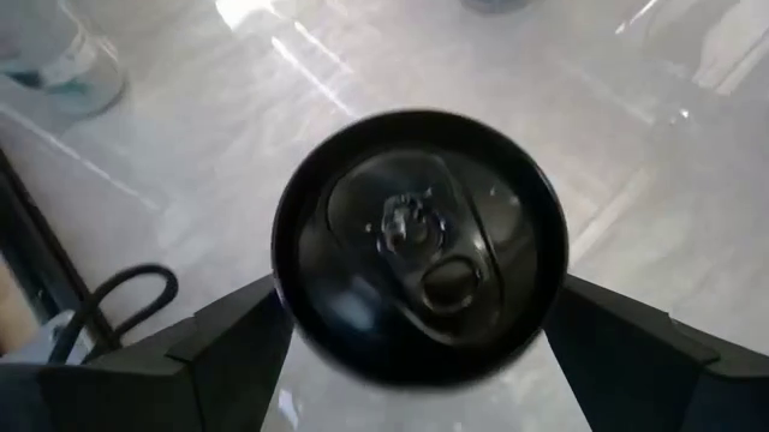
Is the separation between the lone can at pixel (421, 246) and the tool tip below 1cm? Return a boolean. False
